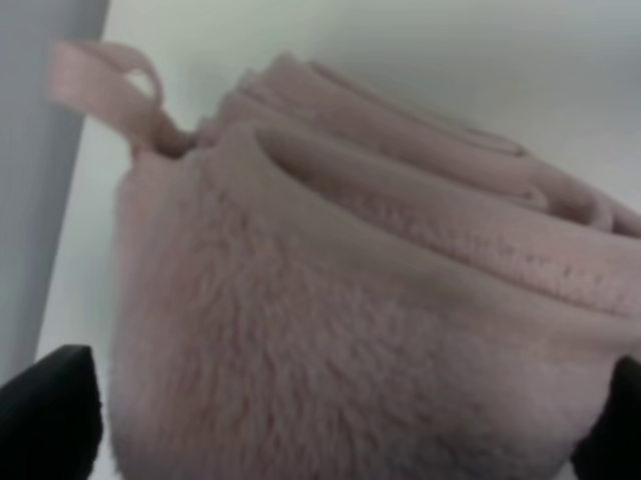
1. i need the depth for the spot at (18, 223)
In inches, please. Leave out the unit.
7
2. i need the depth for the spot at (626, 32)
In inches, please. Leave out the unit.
4
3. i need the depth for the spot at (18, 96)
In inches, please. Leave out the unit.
7
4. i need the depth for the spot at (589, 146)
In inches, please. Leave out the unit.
4
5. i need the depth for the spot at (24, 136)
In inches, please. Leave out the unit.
7
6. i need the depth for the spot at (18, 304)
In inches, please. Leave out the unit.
8
